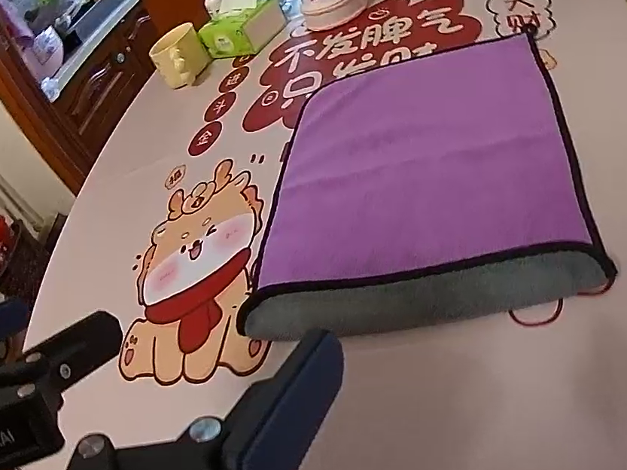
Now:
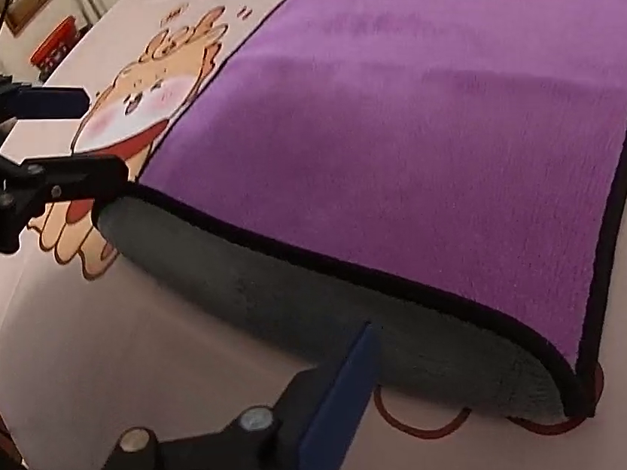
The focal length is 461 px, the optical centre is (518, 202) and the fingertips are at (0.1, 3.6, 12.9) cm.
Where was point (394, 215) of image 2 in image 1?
[474, 228]
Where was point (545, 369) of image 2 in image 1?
[589, 256]
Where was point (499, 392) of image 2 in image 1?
[573, 279]
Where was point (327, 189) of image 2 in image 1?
[425, 234]
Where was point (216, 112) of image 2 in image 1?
[305, 224]
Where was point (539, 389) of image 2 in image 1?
[590, 267]
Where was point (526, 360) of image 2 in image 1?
[580, 256]
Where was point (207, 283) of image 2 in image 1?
[379, 313]
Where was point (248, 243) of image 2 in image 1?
[398, 277]
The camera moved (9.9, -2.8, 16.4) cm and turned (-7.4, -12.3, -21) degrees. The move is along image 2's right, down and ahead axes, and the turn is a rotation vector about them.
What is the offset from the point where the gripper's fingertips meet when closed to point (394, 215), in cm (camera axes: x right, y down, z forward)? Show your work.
In image 1: (474, 228)
Lens distortion: small
Corrected for the turn = (474, 228) rotated by (7.4, 12.3, 21) degrees = (576, 170)
Shift in x = 576 - 394 = 182 px
Pixels from centre = 576 - 518 = 58 px
Depth = (focal length × move right - pixels from centre × move ahead) / shift = (461 × 9.9 - 58 × 16.4) / 182 = (4563.9 - 951.2) / 182 = 3612.7 / 182 = 19.8 cm
Right of the camera = (x - centre x) × depth / focal length = (394 - 518) × 19.8 / 461 = -5.3 cm
Down from the camera = (y - centre y) × depth / focal length = (215 - 202) × 19.8 / 461 = 0.6 cm
Offset = (right, down, depth) - fingertips = (-5.3, 0.6, 19.8) - (0.1, 3.6, 12.9) = (-5.4, -3.0, 6.9) cm
Is that point where the fingertips would close? no
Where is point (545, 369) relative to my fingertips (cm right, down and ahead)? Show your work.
In image 1: (589, 256)
Lens distortion: small
Corrected for the turn = (589, 256) rotated by (7.4, 12.3, 21) degrees = (677, 240)
Shift in x = 677 - 545 = 132 px
Pixels from centre = 677 - 518 = 159 px
Depth = (focal length × move right - pixels from centre × move ahead) / shift = (461 × 9.9 - 159 × 16.4) / 132 = (4563.9 - 2607.6) / 132 = 1956.3 / 132 = 14.8 cm
Right of the camera ≈ 0.9 cm
Down from the camera ≈ 5.6 cm
Offset = (right, down, depth) - fingertips = (0.9, 5.6, 14.8) - (0.1, 3.6, 12.9) = (0.8, 2.0, 1.9) cm
Is that point where the fingertips would close? no
